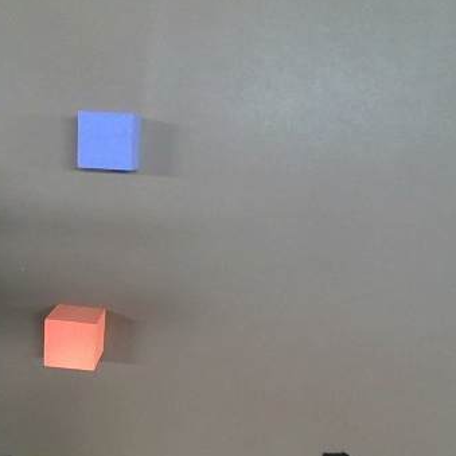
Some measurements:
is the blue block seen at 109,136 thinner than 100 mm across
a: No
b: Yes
b

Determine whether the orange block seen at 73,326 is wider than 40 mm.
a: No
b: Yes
b

